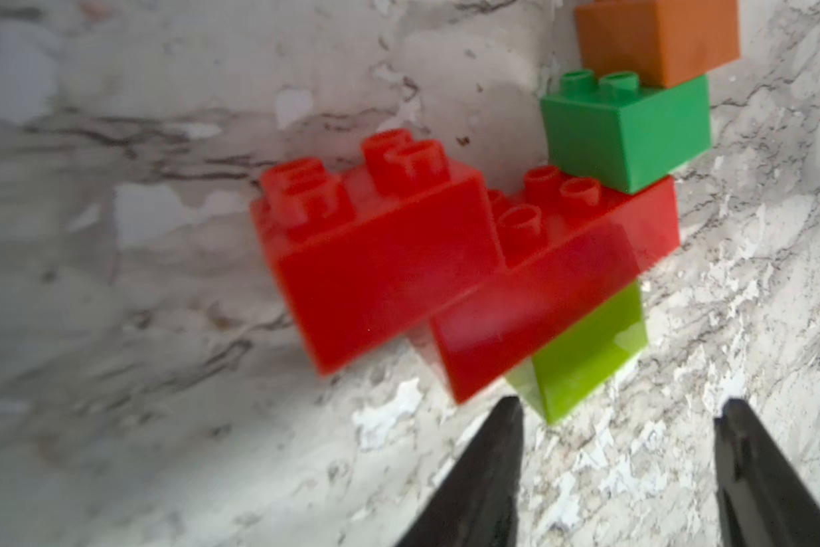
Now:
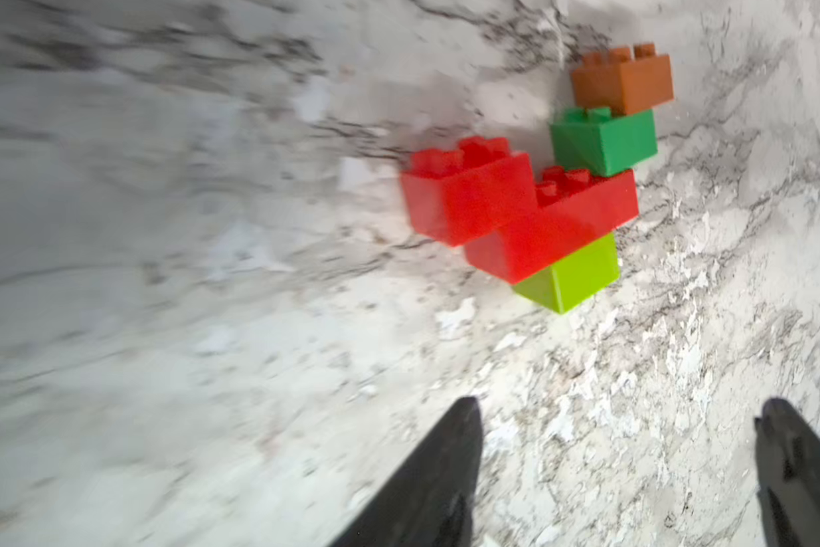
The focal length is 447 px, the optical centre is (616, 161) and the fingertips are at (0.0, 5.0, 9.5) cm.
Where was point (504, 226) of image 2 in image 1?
[442, 312]
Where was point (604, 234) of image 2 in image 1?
[625, 285]
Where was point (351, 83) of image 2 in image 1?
[111, 36]
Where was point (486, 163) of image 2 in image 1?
[401, 198]
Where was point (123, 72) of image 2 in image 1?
out of view
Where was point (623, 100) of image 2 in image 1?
[659, 61]
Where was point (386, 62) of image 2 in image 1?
out of view
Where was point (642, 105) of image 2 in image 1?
[690, 69]
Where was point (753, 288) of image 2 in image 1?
[810, 289]
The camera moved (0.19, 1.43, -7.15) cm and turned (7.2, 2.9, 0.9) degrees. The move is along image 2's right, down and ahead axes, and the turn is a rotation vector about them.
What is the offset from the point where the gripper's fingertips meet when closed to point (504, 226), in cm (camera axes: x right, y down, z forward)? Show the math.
Match in image 1: (442, 312)
Lens distortion: small
Without the rotation = (442, 312) rotated by (-7.2, -2.9, -0.9) degrees = (408, 385)
Parallax in y = 385 - 226 = 159 px
Pixels from centre = 385 - 161 = 224 px
Depth = (focal length · move down - pixels from centre · move ahead) / parallax = (447 · 1.43 - 224 · (-7.15)) / 159 = (639.21 - (-1601.6)) / 159 = 2240.81 / 159 = 14.1 cm
Right of the camera ≈ -3.5 cm
Down from the camera ≈ 1.9 cm
From the fingertips = (right, down, depth) - fingertips = (-3.5, 1.9, 14.1) - (0.0, 5.0, 9.5) = (-3.5, -3.1, 4.6) cm
Between the fingers? no
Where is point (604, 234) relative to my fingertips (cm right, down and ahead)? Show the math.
Match in image 1: (625, 285)
Lens distortion: small
Without the rotation = (625, 285) rotated by (-7.2, -2.9, -0.9) degrees = (605, 348)
Parallax in y = 348 - 234 = 114 px
Pixels from centre = 348 - 161 = 187 px
Depth = (focal length · move down - pixels from centre · move ahead) / parallax = (447 · 1.43 - 187 · (-7.15)) / 114 = (639.21 - (-1337.05)) / 114 = 1976.26 / 114 = 17.3 cm
Right of the camera = (x - centre x) · depth / focal length = (604 - 616) · 17.3 / 447 = -0.5 cm
Down from the camera = (y - centre y) · depth / focal length = (234 - 161) · 17.3 / 447 = 2.8 cm
From the fingertips = (right, down, depth) - fingertips = (-0.5, 2.8, 17.3) - (0.0, 5.0, 9.5) = (-0.5, -2.2, 7.8) cm
Between the fingers? no
